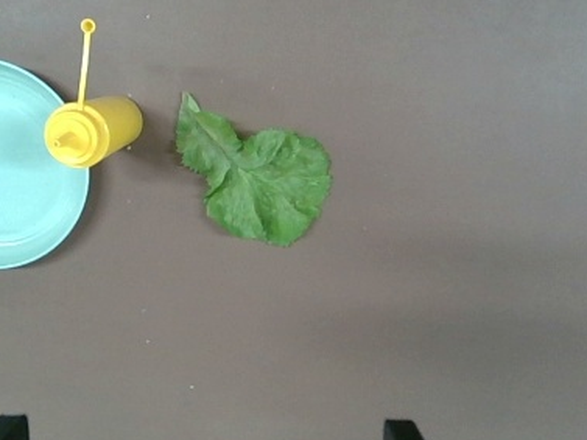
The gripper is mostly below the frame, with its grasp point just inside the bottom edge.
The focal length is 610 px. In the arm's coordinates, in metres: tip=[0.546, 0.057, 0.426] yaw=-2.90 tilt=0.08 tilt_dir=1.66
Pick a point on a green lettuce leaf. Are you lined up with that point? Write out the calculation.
Green lettuce leaf: pixel (267, 179)
Going straight down, the gripper lands at: (240, 193)
Error right in the picture ≈ 0.025 m
Error up in the picture ≈ 0.013 m
Picture right, in the arm's axes = (cos(yaw), sin(yaw)) = (cos(-2.90), sin(-2.90)) = (-0.971, -0.239)
Picture up, in the arm's axes = (-sin(yaw), cos(yaw)) = (0.239, -0.971)
Move = error right × picture right + error up × picture up = 0.025 × (-0.971, -0.239) + 0.013 × (0.239, -0.971) = (-0.021, -0.019) m
New position = tip + move = (0.546, 0.057) + (-0.021, -0.019) = (0.525, 0.038) m
Length of the move = √((-0.021)² + (-0.019)²) = 0.028 m
Lined up (within 0.02 m)? 0.028 ≥ 0.02, so no
